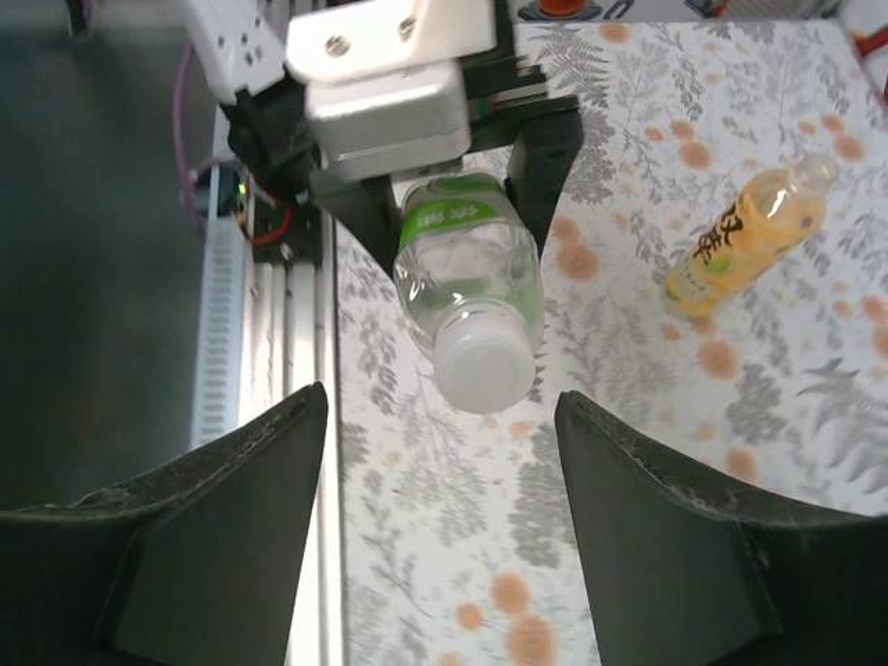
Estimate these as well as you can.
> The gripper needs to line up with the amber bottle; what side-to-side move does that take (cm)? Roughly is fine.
Just about 24 cm to the right.
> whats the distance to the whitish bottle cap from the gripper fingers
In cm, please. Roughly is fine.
roughly 3 cm
